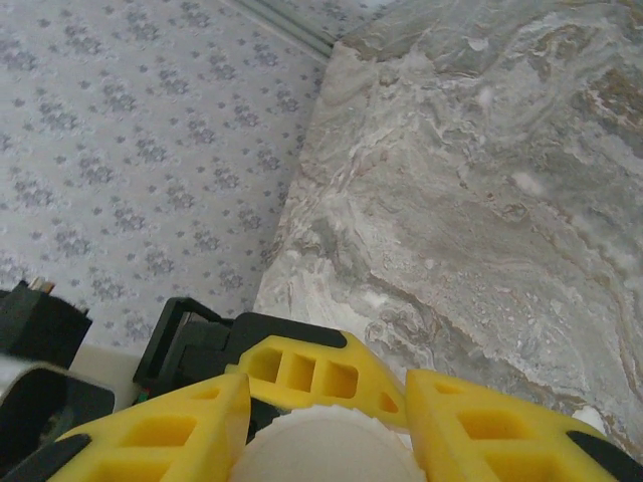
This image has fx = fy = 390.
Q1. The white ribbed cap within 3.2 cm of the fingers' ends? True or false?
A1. True.

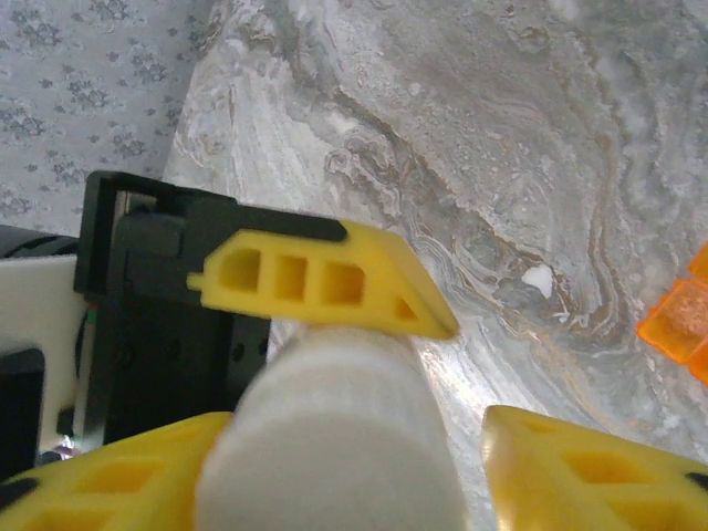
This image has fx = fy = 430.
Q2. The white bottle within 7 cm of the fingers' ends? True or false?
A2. True.

